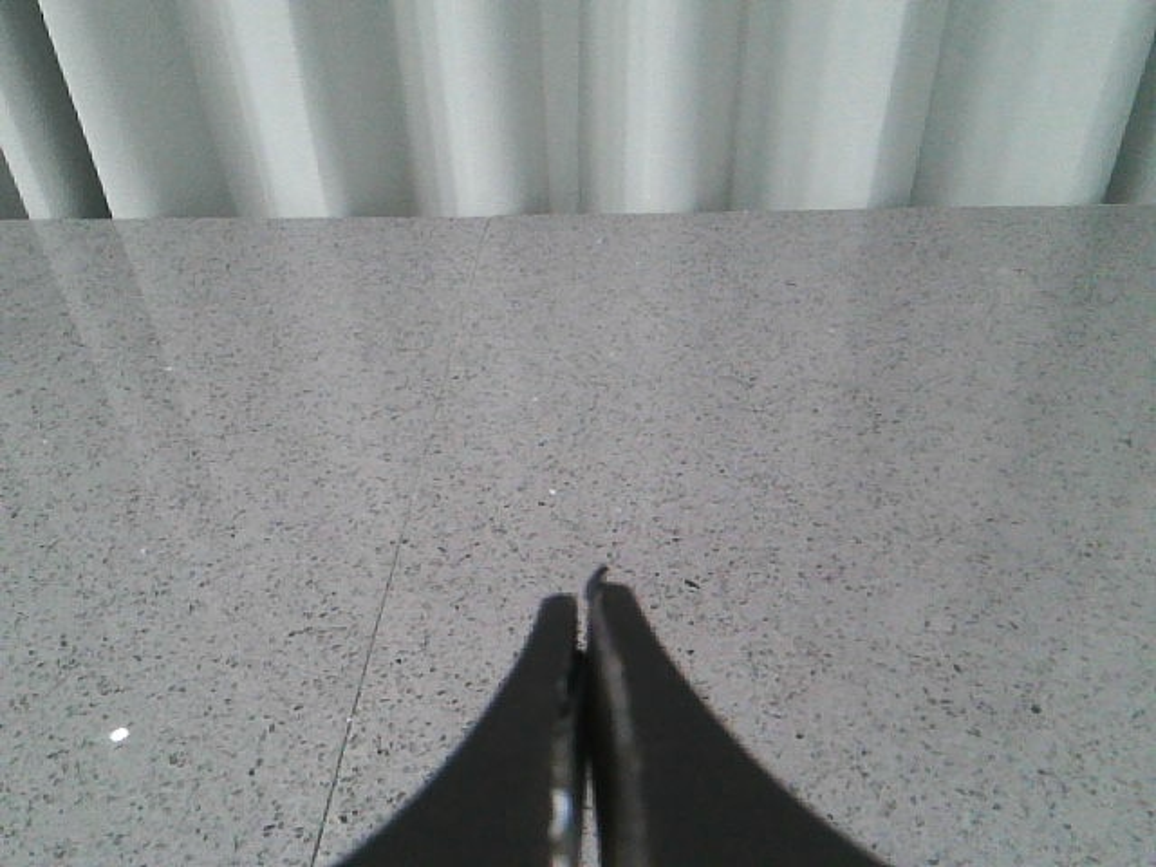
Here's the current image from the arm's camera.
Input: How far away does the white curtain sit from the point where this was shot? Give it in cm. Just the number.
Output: 61.7
